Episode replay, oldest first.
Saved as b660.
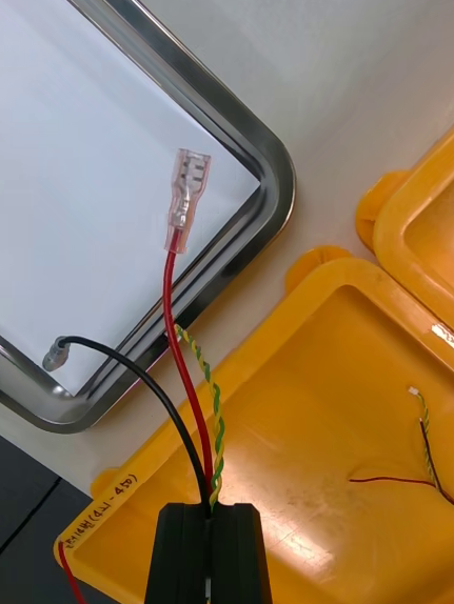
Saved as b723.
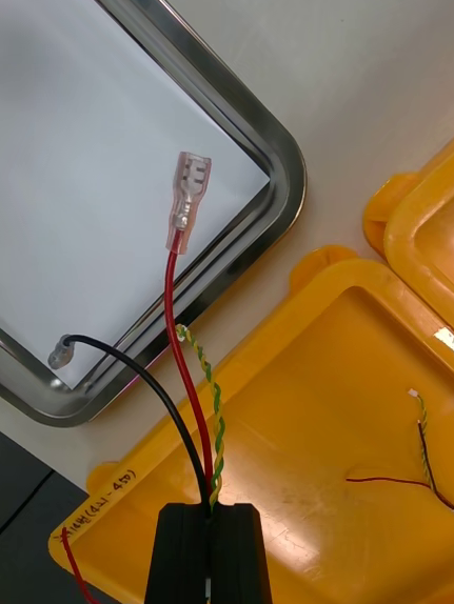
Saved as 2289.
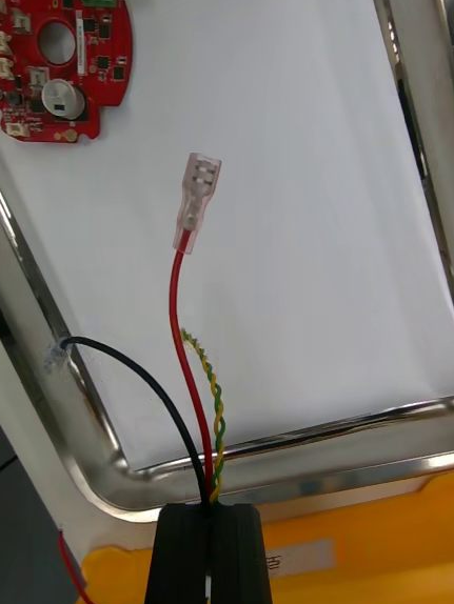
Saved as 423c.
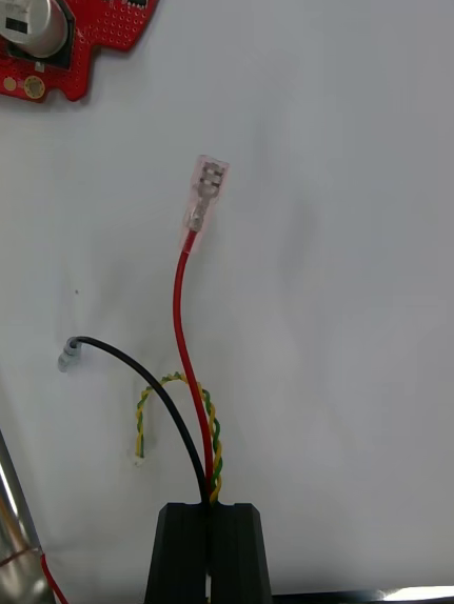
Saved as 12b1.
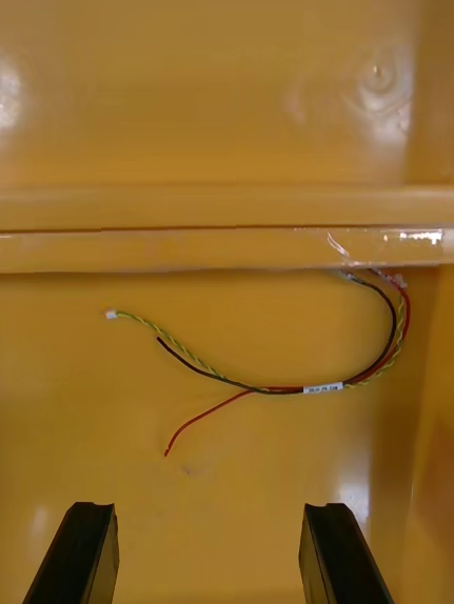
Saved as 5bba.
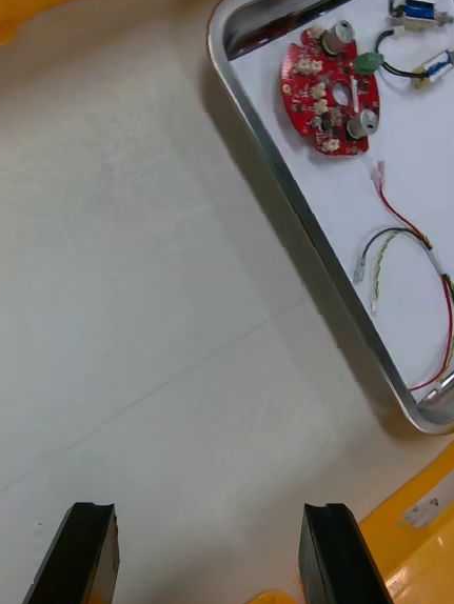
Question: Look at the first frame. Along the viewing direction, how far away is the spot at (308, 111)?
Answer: 250 mm.

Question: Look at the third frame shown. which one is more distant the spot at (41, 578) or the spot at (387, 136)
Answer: The spot at (41, 578).

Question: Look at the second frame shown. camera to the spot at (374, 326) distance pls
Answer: 291 mm.

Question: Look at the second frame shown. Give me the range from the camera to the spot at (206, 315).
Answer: 294 mm.

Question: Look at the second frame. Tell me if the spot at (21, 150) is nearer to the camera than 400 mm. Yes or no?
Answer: Yes.

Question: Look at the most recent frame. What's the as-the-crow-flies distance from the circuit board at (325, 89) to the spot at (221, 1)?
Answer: 93 mm.

